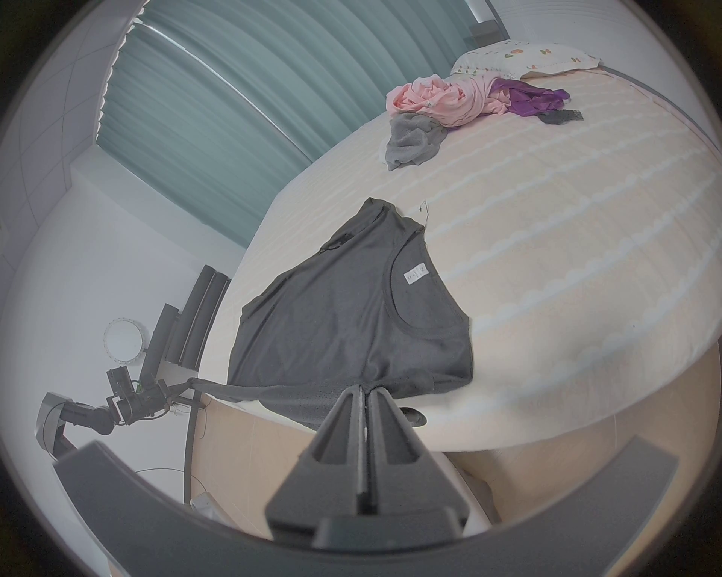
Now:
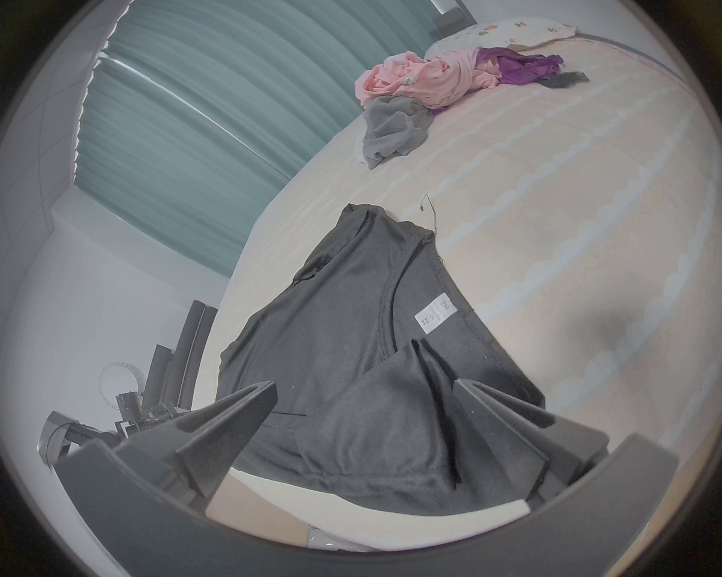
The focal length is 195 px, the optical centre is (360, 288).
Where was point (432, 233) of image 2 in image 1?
[423, 227]
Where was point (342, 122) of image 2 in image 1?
[368, 112]
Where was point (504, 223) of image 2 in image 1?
[467, 226]
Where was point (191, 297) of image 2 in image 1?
[203, 261]
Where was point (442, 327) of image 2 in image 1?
[419, 281]
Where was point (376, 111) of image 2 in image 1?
[401, 125]
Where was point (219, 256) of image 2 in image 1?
[235, 225]
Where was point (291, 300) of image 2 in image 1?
[318, 263]
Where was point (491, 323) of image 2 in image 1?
[446, 281]
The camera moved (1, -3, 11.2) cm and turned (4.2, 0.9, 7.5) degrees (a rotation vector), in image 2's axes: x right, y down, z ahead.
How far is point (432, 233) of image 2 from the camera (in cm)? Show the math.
Same point in image 1: (423, 227)
Lens distortion: small
Without the rotation = (423, 227) rotated by (-4.2, -0.9, -7.5) degrees = (411, 235)
Shift in x = 411 − 432 = -21 px
Pixels from centre = 411 − 360 = 51 px
Depth = (focal length × move right − pixels from centre × move ahead) ÷ shift = (195 × 1 − 51 × 11.2) ÷ (-21) = (195 − 571.2) ÷ (-21) = -376.2 ÷ (-21) = 17.9 cm
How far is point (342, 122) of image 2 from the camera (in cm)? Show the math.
Same point in image 1: (368, 112)
Lens distortion: too large to triangulate
Depth ≈ 112.4 cm
